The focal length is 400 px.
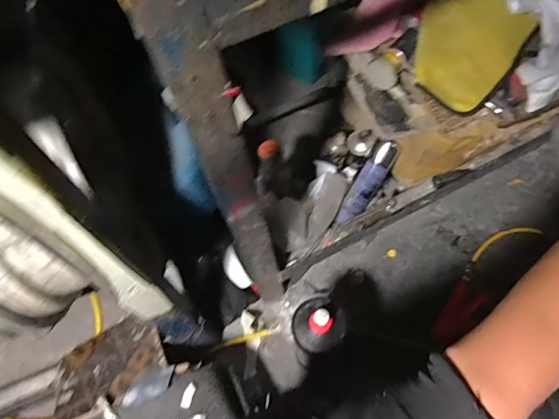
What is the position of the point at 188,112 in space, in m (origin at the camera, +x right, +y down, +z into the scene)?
(-0.076, -0.081, 0.334)

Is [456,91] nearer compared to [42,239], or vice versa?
[42,239]

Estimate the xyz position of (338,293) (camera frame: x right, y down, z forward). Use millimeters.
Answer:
(114, 162, 772)

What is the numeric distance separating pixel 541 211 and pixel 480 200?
125mm

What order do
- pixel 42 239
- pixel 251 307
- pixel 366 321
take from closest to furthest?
pixel 42 239 < pixel 366 321 < pixel 251 307

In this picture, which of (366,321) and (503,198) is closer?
(366,321)

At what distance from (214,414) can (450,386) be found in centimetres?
42.1

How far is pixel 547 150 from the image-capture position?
957 mm

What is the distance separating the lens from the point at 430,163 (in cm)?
76.8

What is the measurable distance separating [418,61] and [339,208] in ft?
1.04

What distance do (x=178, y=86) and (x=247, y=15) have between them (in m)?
0.07

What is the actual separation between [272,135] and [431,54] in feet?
1.73

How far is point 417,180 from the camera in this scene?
2.730ft

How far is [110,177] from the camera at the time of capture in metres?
0.76

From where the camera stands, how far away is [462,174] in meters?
0.79

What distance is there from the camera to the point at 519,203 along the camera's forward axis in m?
0.90

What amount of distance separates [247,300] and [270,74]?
0.63 metres

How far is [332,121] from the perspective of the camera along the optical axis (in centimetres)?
102.5

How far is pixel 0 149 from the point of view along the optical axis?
252mm

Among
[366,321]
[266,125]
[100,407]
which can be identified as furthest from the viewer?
[266,125]

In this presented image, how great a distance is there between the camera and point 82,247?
1.203 ft

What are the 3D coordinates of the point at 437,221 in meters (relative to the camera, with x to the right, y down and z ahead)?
(0.359, 0.026, 0.897)

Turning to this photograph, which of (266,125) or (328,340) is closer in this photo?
(328,340)
